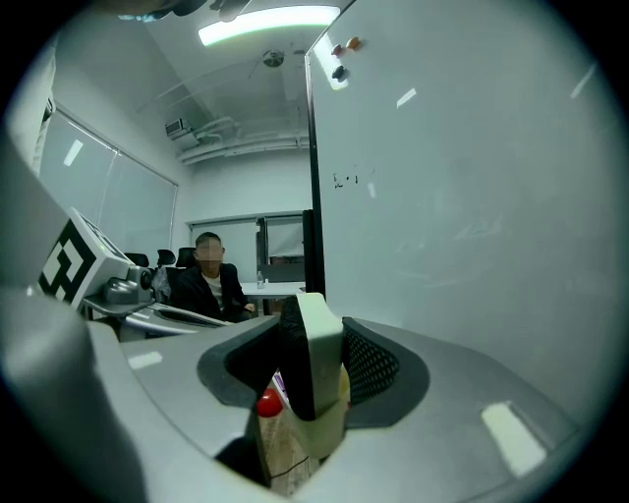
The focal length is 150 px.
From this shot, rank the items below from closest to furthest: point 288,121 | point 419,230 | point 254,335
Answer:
point 254,335 → point 419,230 → point 288,121

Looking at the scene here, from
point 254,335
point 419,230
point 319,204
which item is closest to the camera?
point 254,335

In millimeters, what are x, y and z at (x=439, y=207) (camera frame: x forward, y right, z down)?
(89, 92, -30)

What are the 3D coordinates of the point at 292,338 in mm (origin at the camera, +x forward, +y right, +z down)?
(80, -13, 53)

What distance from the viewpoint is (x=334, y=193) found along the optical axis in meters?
0.197

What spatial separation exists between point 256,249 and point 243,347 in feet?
7.540

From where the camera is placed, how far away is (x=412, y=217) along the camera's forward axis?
0.109 meters

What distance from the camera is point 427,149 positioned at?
0.091 meters

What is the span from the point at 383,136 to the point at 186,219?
303.6 centimetres

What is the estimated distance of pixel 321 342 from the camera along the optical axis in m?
0.082

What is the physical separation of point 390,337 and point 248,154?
2838 millimetres

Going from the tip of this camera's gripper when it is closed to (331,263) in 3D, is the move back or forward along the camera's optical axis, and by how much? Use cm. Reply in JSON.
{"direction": "forward", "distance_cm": 9.9}

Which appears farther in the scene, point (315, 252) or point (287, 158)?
point (287, 158)

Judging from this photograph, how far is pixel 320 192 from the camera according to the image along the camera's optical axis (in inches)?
8.85

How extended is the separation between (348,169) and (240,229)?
2359 mm

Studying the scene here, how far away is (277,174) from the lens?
211.9 centimetres

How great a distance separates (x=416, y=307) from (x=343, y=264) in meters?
0.097

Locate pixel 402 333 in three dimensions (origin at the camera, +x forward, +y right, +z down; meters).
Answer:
(0.069, 0.048, 0.047)

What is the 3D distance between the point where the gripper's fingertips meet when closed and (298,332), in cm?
2.5

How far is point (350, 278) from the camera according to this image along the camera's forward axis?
0.174 meters

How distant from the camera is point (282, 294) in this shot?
1464 millimetres

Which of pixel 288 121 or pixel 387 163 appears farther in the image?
pixel 288 121

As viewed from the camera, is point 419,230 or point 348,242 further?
point 348,242

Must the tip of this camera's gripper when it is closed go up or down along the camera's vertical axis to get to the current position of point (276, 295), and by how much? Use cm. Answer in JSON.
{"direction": "down", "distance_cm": 42.2}

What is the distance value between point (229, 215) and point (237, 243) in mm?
450

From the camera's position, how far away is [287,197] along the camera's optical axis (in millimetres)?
2130

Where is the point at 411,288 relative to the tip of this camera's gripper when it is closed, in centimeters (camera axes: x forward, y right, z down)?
(0.3, 8.7, -2.0)
